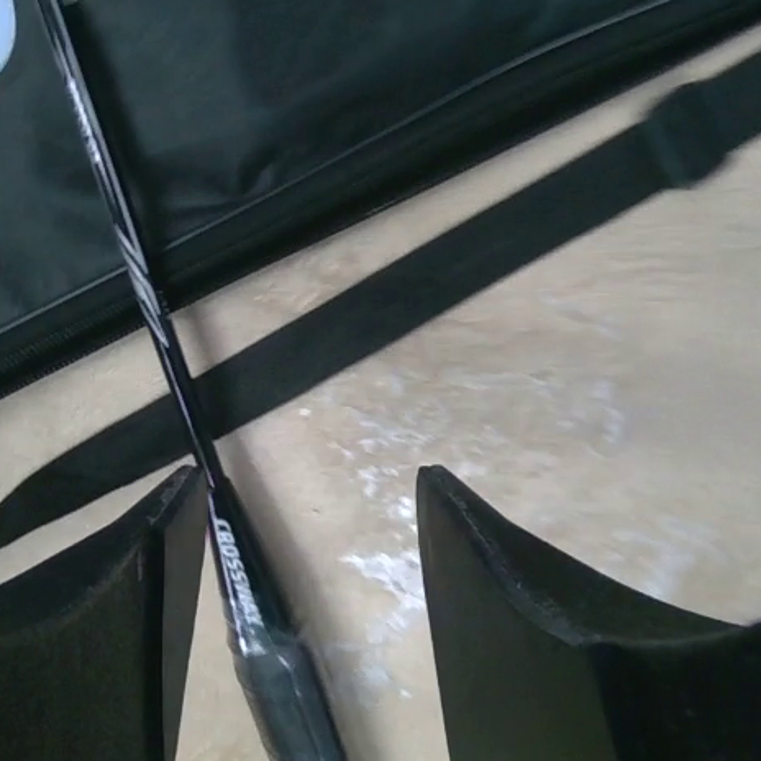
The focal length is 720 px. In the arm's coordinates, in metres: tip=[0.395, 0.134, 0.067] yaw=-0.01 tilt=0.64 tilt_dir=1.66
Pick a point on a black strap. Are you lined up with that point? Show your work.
Black strap: pixel (709, 135)
Where the gripper would land, going straight down: (329, 405)
Error right in the image ≈ 0.097 m
Error up in the image ≈ 0.074 m
Image right, in the arm's axes = (cos(yaw), sin(yaw)) = (cos(-0.01), sin(-0.01)) = (1.000, -0.010)
Image up, in the arm's axes = (-sin(yaw), cos(yaw)) = (0.010, 1.000)
Move = error right × image right + error up × image up = 0.097 × (1.000, -0.010) + 0.074 × (0.010, 1.000) = (0.098, 0.073) m
New position = tip + move = (0.395, 0.134) + (0.098, 0.073) = (0.493, 0.207) m
Length of the move = √(0.098² + 0.073²) = 0.122 m
Lined up (within 0.02 m)? 0.122 ≥ 0.02, so no
